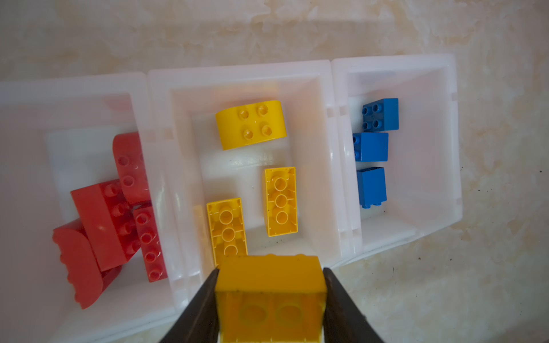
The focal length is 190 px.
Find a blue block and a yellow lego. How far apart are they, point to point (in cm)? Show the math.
Blue block: pixel (372, 192), depth: about 22.7 cm
Yellow lego: pixel (248, 124), depth: about 16.4 cm
Gap across the image: about 15.2 cm
Depth gap = 22.7 - 16.4 = 6.3 cm
Distance = sqrt(gap across the image^2 + depth gap^2) = sqrt(15.2^2 + 6.3^2) = 16.5 cm
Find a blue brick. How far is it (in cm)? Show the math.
Pixel: (370, 143)
Opposite edges: (370, 132), (370, 161)
Size in the image = 161 - 132 = 29 px
Real size: about 3.2 cm
Distance = focal length * real size / size in the image = 190 * 3.2 / 29 = 21.0 cm
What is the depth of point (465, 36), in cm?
26.8
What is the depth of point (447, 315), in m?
0.293
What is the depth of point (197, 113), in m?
0.186
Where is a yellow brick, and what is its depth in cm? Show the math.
Pixel: (279, 180)
Opposite edges: (263, 202), (296, 201)
Size in the image = sqrt((296 - 263)^2 + (202 - 201)^2) = 33 px
Real size: about 3.5 cm
Distance = focal length * real size / size in the image = 190 * 3.5 / 33 = 20.2 cm
